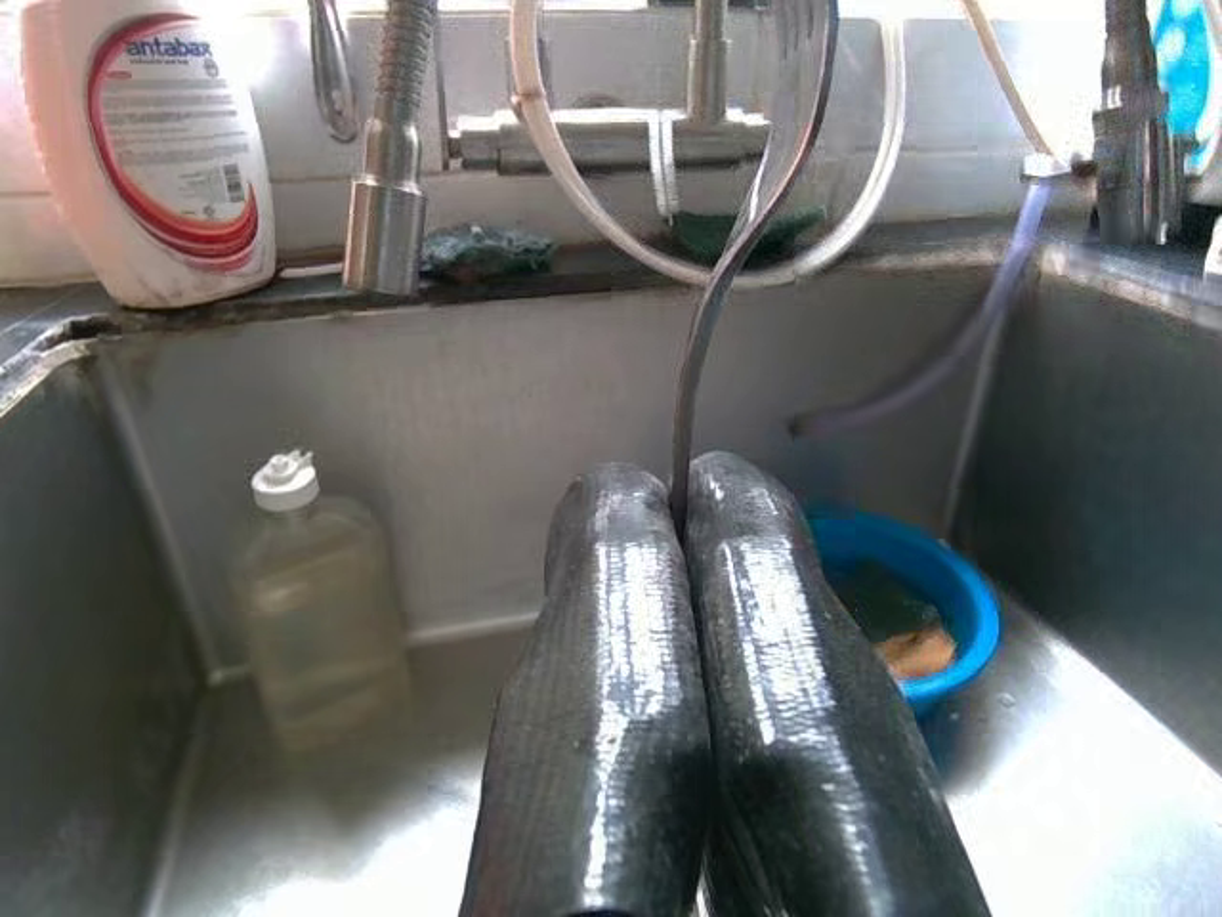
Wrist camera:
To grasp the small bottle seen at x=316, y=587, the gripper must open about 2.8 inches.
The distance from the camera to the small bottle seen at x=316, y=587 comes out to 14.6 inches.
